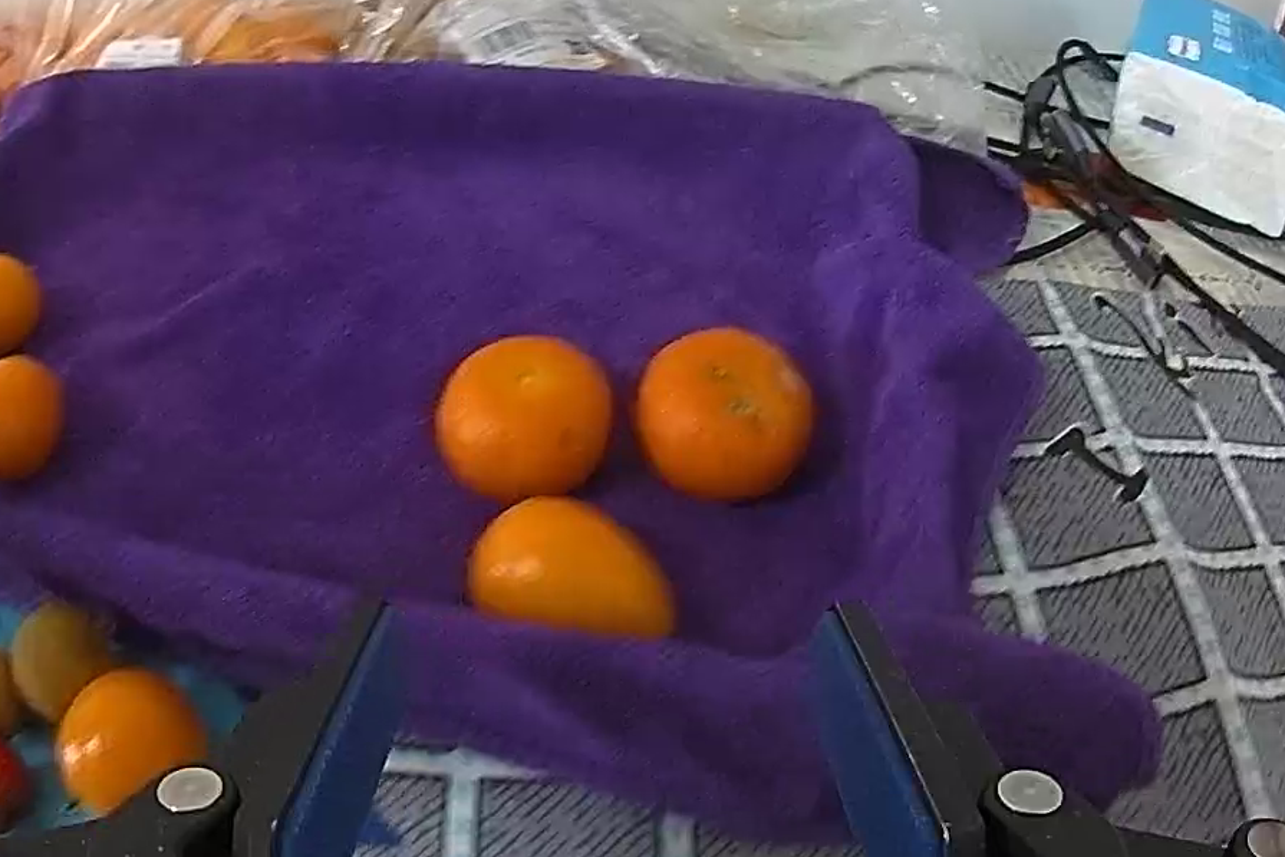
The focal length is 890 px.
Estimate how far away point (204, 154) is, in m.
0.307
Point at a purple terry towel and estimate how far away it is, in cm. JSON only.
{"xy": [267, 261], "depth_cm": 27.1}
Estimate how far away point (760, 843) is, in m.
0.157
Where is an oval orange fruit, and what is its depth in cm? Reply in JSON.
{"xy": [554, 559], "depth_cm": 17.0}
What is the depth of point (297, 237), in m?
0.280
